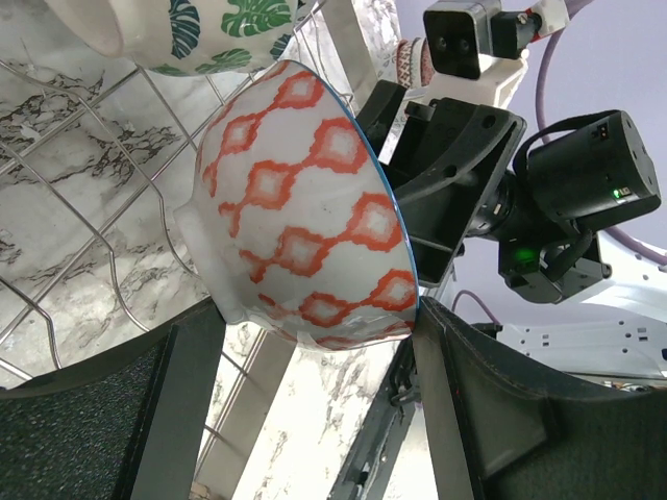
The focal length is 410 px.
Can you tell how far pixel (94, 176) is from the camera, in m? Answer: Roughly 0.222 metres from the viewpoint.
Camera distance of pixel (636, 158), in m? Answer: About 0.236 metres.
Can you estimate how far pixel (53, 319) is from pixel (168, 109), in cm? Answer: Roughly 14.7 centimetres in a straight line.
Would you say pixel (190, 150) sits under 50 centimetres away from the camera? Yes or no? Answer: yes
